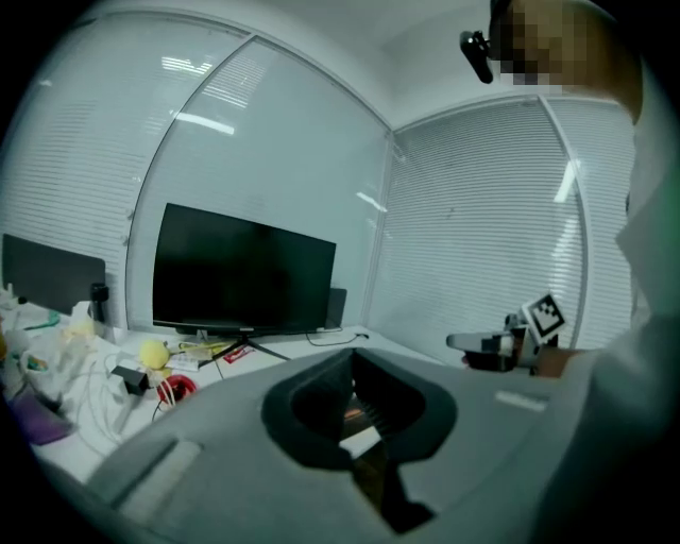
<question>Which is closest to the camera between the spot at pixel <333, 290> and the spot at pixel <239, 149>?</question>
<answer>The spot at pixel <239, 149></answer>
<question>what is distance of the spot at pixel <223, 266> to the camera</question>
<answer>~16.6in</answer>
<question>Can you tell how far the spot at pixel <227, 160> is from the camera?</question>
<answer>~19.0in</answer>
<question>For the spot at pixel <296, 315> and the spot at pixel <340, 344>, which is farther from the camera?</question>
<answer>The spot at pixel <340, 344></answer>
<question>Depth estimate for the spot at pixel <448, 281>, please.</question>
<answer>~28.5in</answer>
